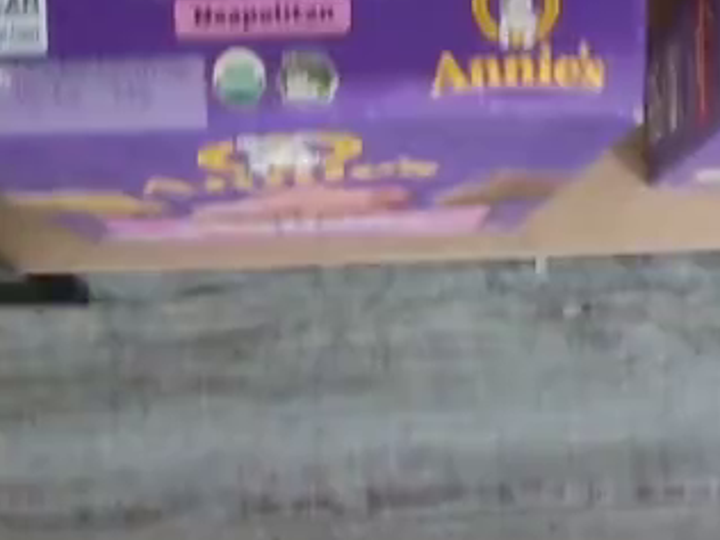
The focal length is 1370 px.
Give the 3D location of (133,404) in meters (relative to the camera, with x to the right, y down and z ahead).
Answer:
(-0.086, 0.051, 0.518)

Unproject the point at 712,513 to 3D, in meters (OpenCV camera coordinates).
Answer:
(0.130, 0.090, 0.507)

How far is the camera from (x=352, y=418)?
20.27 inches

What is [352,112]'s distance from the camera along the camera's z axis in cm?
25.3

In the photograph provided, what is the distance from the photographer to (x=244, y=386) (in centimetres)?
51.7

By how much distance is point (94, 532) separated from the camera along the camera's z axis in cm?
51.2

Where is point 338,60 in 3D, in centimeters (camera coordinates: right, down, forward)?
(-0.4, -3.7, 25.0)

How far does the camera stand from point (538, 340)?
1.694 ft

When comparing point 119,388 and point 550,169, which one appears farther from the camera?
point 119,388

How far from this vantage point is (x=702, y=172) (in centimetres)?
41.8

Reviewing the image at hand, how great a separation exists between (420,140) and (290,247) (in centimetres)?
17.4

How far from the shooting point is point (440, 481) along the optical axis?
0.511 meters

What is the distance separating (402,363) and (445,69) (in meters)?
0.277

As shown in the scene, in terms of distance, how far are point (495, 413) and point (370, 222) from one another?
15.3 cm

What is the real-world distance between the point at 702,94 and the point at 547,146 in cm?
10.6

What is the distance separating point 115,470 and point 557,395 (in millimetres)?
169

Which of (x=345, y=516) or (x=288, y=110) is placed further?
(x=345, y=516)

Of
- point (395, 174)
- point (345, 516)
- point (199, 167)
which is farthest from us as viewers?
point (345, 516)

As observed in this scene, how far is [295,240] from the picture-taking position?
1.445 feet

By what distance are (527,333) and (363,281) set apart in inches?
2.56

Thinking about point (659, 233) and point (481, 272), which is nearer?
point (659, 233)

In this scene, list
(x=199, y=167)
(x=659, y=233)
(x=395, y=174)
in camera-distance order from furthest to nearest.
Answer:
(x=659, y=233) > (x=395, y=174) > (x=199, y=167)

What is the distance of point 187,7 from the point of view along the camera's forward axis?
251mm
